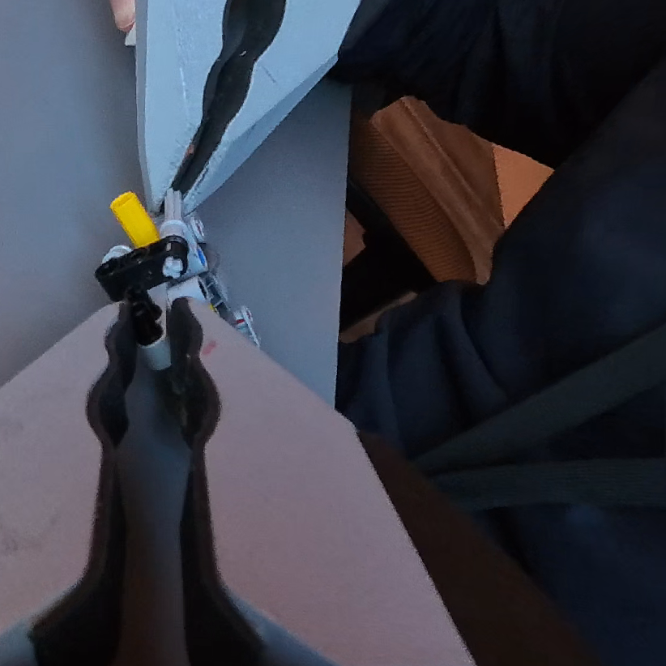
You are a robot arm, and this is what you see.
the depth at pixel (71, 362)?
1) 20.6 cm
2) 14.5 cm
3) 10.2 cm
3
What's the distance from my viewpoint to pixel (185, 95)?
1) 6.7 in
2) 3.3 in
1
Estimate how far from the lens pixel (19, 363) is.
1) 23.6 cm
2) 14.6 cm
2
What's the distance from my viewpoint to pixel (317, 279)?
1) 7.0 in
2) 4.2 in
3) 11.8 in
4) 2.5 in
3
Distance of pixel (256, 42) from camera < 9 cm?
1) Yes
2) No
2
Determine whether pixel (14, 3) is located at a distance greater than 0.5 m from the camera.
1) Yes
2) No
2
